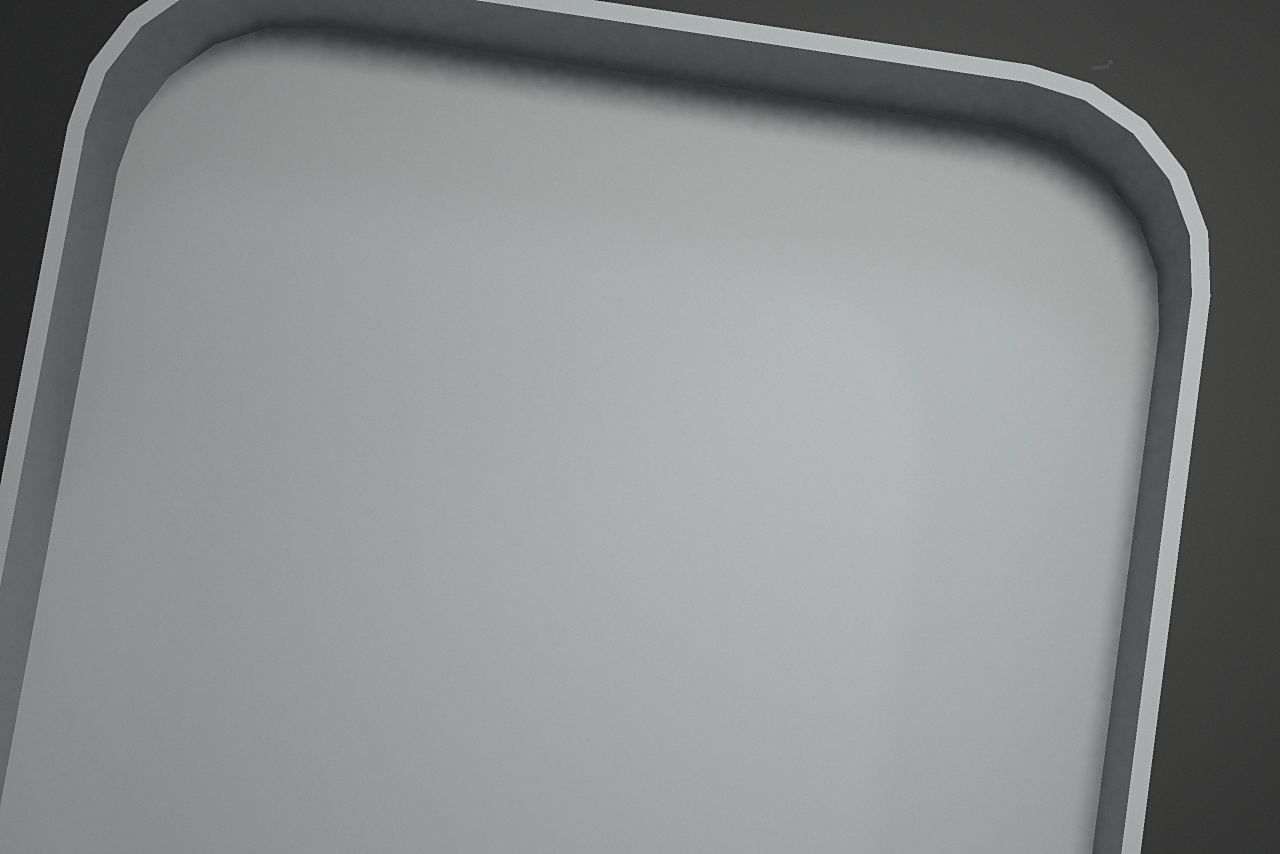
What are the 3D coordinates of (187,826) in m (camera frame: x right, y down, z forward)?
(-0.078, 0.069, 0.514)

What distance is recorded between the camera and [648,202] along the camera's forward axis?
0.532m

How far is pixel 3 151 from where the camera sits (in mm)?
536

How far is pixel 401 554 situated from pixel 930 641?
0.094 metres

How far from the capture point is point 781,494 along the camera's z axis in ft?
1.718

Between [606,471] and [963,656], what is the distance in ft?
0.231

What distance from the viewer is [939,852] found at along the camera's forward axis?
0.514 m

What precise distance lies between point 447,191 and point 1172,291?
5.09 inches

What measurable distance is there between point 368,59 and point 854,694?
0.143 metres

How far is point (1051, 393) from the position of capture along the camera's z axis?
1.728 feet

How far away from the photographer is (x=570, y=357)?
0.527m

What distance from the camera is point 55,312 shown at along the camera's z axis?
50.0 centimetres

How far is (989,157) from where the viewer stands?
0.533 metres

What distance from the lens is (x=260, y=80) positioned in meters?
0.535

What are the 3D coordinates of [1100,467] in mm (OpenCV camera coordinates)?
(81, 7, 525)

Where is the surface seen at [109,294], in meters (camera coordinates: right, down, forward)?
(-0.095, -0.024, 0.529)

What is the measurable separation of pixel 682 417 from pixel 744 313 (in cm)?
2.2
